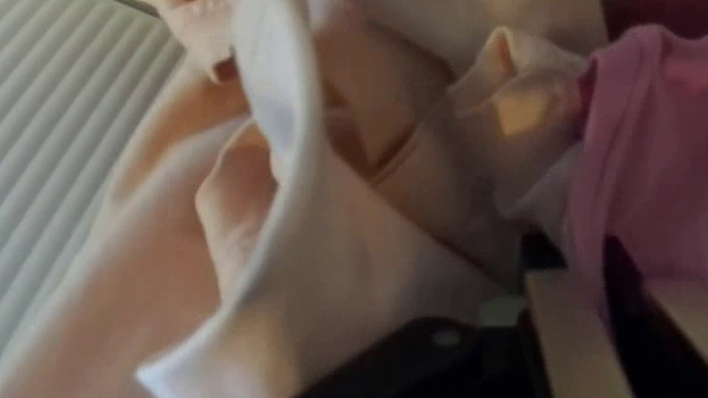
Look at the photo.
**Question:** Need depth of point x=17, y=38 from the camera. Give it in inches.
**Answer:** 9.9 inches

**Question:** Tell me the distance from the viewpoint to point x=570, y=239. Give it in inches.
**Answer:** 5.2 inches

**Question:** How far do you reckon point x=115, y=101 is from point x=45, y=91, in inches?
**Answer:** 0.8 inches

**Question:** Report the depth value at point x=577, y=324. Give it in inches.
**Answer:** 4.5 inches

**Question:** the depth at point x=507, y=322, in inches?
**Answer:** 5.1 inches

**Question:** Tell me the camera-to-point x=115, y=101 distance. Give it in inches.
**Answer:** 9.9 inches

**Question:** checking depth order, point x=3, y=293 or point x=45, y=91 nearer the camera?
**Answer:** Point x=3, y=293

